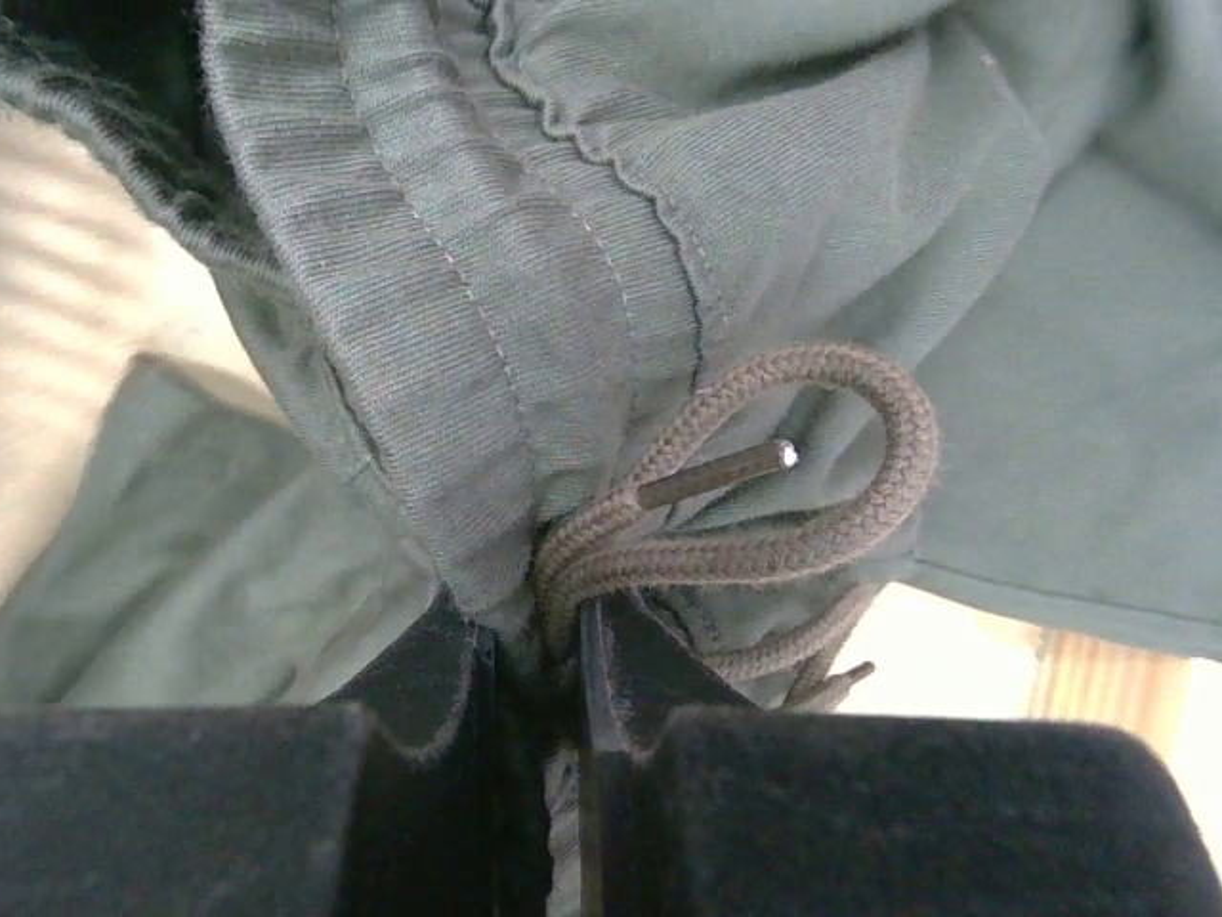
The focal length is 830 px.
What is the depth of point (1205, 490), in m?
0.242
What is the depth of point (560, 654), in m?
0.093
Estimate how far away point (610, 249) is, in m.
0.109
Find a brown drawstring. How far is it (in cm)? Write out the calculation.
Location: (587, 564)
Endpoints: (541, 545), (935, 417)
Apparent size = √((935 − 541)² + (545 − 417)²) = 414 px
True size ≈ 5.2 cm
Distance from the camera = focal length × true size / apparent size = 830 × 5.2 / 414 = 10.4 cm
